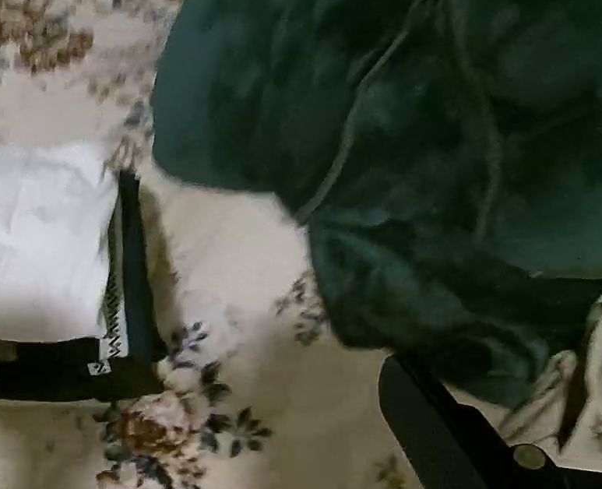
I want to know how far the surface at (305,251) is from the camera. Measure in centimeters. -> 64.3 cm
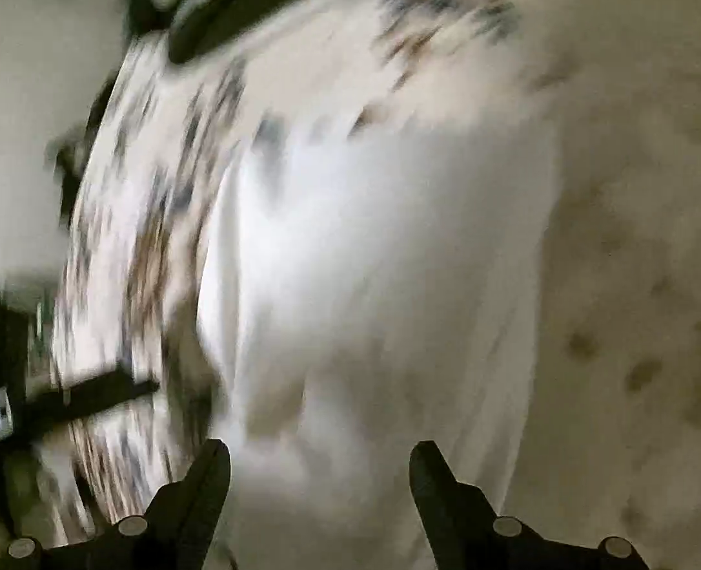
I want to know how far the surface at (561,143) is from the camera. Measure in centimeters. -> 14.2 cm
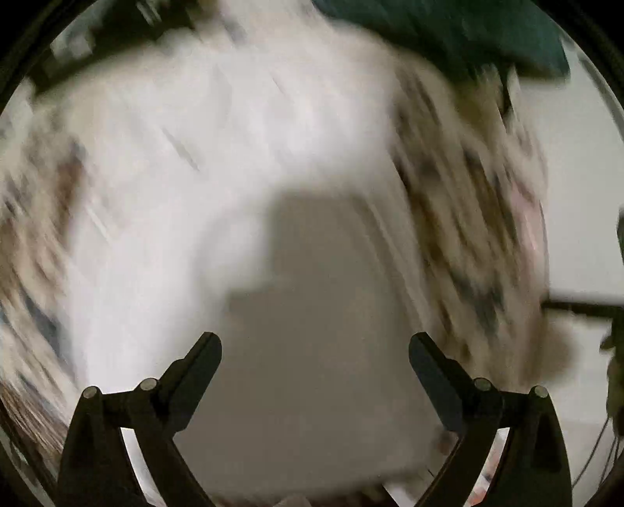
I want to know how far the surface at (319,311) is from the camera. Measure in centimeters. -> 22.7 cm
